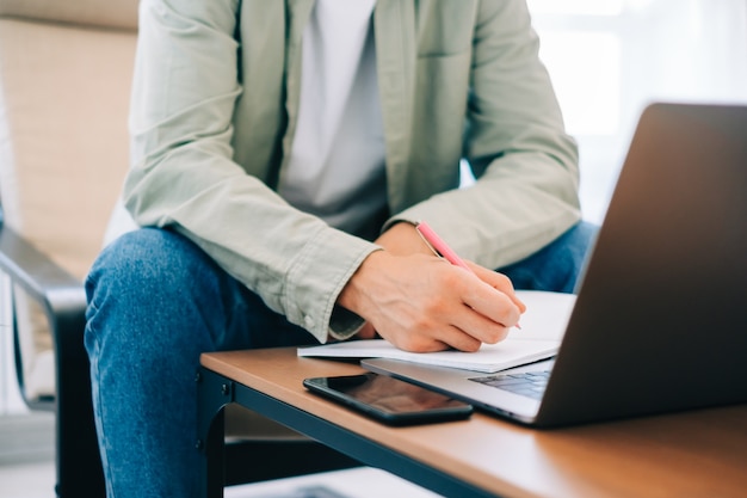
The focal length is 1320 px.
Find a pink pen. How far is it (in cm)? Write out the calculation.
Location: (442, 249)
Endpoints: (418, 223), (520, 326)
Span in the image = √((520 - 418)² + (326 - 223)²) = 145 px
True span ≈ 13.7 cm
Depth = focal length × true span / span in the image = 1320 × 13.7 / 145 = 124.7 cm
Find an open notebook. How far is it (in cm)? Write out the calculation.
Location: (489, 355)
Endpoints: (298, 355), (566, 324)
Span in the image = √((566 - 298)² + (355 - 324)²) = 270 px
True span ≈ 24.7 cm
Depth = focal length × true span / span in the image = 1320 × 24.7 / 270 = 120.8 cm
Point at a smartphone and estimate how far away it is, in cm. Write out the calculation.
Location: (389, 399)
Endpoints: (303, 382), (470, 413)
Span in the image = √((470 - 303)² + (413 - 382)²) = 170 px
True span ≈ 13.2 cm
Depth = focal length × true span / span in the image = 1320 × 13.2 / 170 = 102.5 cm
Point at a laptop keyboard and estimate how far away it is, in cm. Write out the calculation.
Location: (518, 382)
Endpoints: (470, 380), (547, 383)
Span in the image = √((547 - 470)² + (383 - 380)²) = 77 px
True span ≈ 6.2 cm
Depth = focal length × true span / span in the image = 1320 × 6.2 / 77 = 106.3 cm
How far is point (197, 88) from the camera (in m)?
1.45
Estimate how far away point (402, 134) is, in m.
1.61
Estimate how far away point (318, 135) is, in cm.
161.9
